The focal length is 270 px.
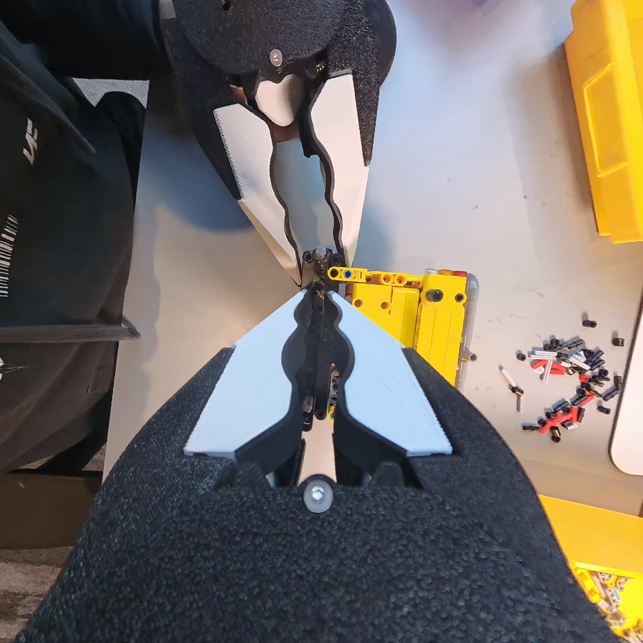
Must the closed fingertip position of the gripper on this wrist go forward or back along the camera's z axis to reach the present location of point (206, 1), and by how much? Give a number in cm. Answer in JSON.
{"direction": "back", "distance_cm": 4.3}

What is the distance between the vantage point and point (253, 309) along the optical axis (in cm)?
26.1

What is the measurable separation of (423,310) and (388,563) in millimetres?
129

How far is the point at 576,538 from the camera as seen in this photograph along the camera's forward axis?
0.22m

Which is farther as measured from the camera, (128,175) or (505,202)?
(505,202)

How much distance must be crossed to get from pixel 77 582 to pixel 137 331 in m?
0.25

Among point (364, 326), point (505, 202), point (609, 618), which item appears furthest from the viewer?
point (609, 618)

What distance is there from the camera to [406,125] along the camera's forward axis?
0.25 m

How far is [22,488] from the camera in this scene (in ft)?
1.06

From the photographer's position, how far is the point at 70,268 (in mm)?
199

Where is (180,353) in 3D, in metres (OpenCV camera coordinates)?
(-0.137, 0.031, 0.260)

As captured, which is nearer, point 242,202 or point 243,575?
point 243,575

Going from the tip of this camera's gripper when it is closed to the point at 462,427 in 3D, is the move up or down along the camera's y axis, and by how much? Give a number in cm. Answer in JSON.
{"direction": "down", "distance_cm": 4.1}

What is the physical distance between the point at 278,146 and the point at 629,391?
0.44 meters

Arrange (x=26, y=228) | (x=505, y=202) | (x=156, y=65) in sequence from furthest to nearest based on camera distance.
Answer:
(x=505, y=202), (x=156, y=65), (x=26, y=228)

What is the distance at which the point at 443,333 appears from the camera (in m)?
0.15

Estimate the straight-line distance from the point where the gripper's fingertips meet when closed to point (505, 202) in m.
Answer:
0.24

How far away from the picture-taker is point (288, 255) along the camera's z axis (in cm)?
16.8

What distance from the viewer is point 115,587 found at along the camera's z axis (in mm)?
41

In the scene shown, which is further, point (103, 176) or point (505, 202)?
point (505, 202)

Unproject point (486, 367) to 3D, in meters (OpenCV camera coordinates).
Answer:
(0.171, 0.048, 0.280)

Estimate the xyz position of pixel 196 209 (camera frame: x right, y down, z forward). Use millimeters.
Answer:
(-116, -104, 249)

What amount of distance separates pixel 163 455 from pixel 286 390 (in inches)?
1.29

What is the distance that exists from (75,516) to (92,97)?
1.608 feet

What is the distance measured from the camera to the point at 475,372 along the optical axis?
28.0cm

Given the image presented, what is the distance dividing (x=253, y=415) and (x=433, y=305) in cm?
12.1

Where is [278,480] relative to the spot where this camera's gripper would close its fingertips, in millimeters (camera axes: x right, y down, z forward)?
(-40, 163, 98)
